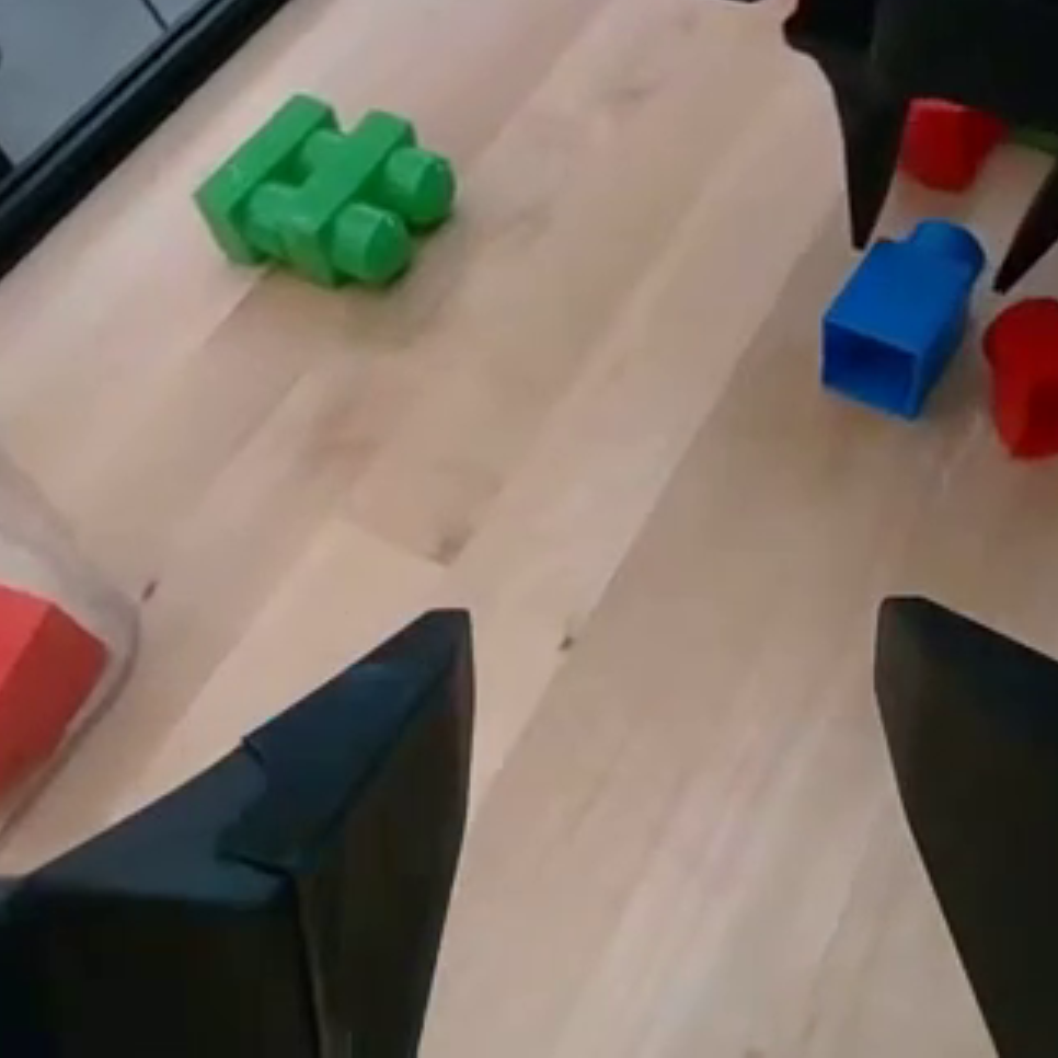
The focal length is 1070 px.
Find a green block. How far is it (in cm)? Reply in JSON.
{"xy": [317, 202], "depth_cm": 38.7}
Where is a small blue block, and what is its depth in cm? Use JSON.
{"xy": [895, 317], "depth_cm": 31.0}
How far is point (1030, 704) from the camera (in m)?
0.078
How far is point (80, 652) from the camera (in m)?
0.317
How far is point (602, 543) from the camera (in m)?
0.321
